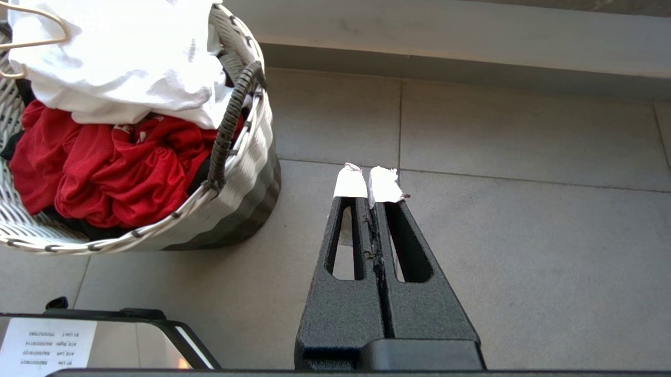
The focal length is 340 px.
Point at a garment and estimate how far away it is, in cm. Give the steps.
Location: (115, 170)
Opposite edges: (104, 228), (116, 125)
Apparent span = sqrt((116 - 104)^2 + (228 - 125)^2) = 104 px
Real span ≈ 10.8 cm
Distance from the camera = focal length * real span / apparent span = 340 * 10.8 / 104 = 35.3 cm
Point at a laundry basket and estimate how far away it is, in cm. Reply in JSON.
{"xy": [222, 213], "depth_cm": 43.6}
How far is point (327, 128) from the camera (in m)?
0.763
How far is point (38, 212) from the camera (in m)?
0.409
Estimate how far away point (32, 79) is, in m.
0.349
